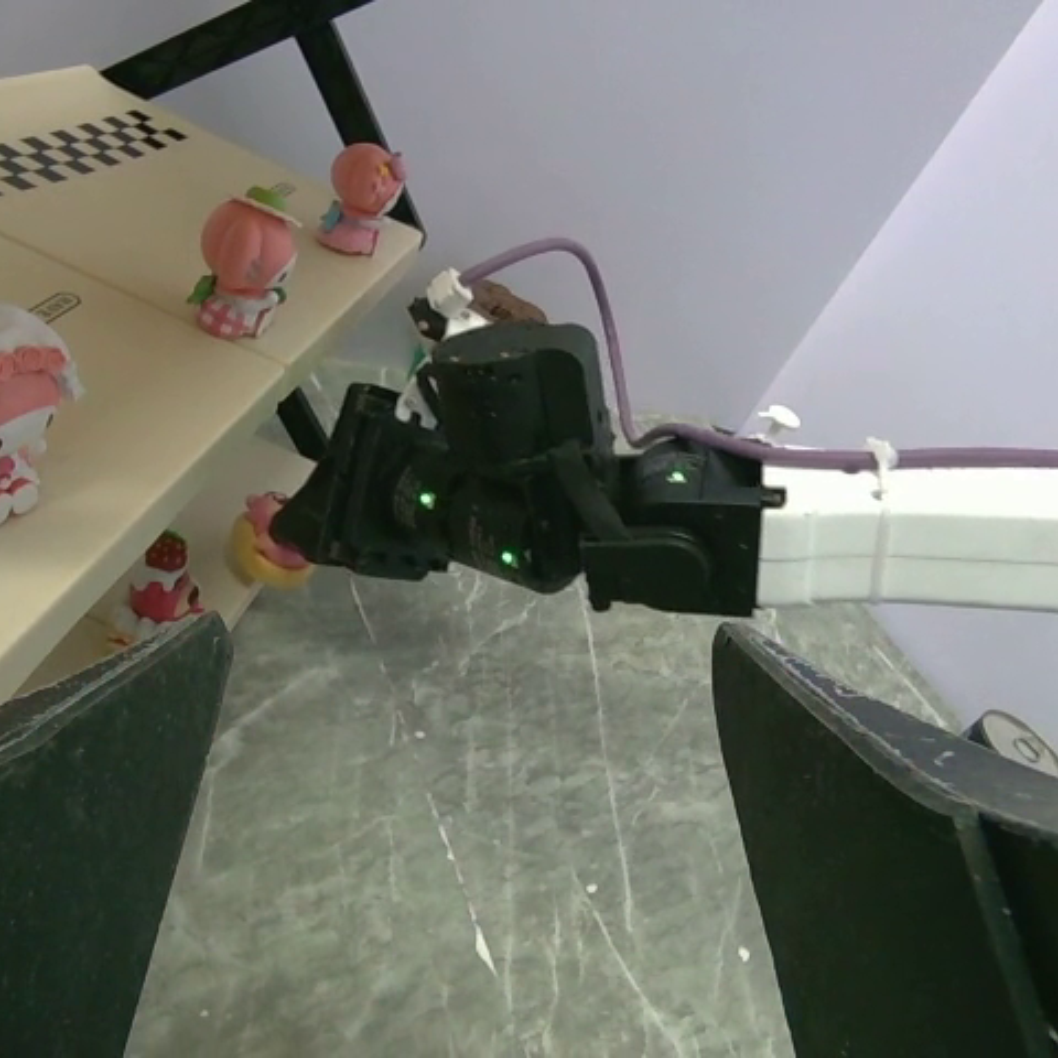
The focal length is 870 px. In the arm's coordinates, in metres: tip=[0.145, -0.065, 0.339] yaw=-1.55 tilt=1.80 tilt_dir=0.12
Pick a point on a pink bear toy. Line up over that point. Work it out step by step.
Pink bear toy: at (366, 175)
Where the gripper would land: (302, 913)
Gap right in the image ≈ -0.058 m (as if seen from straight overhead; perspective puts the point's pixel right of the landing spot)
Gap up in the image ≈ 0.380 m
Image right, in the arm's axes = (cos(yaw), sin(yaw)) = (cos(-1.55), sin(-1.55)) = (0.021, -1.000)
Image up, in the arm's axes = (-sin(yaw), cos(yaw)) = (1.000, 0.021)
Move = gap right × image right + gap up × image up = -0.058 × (0.021, -1.000) + 0.380 × (1.000, 0.021) = (0.379, 0.066) m
Goal = tip + move = (0.145, -0.065) + (0.379, 0.066) = (0.524, 0.001) m
Length of the move = √(0.379² + 0.066²) = 0.385 m
Already lined up (within 0.02 m)? 0.385 ≥ 0.02, so no
